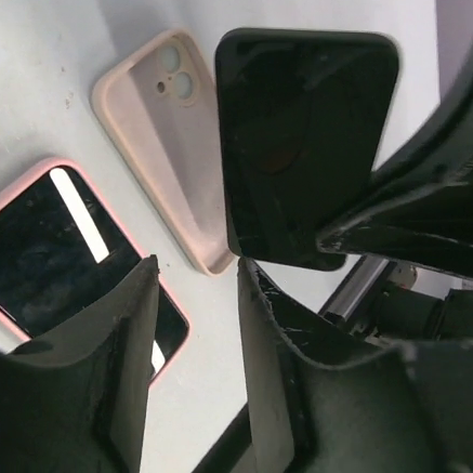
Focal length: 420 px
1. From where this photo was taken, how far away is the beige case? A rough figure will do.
250 millimetres.
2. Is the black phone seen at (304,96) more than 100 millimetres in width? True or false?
False.
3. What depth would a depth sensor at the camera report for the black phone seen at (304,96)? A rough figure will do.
168 millimetres.
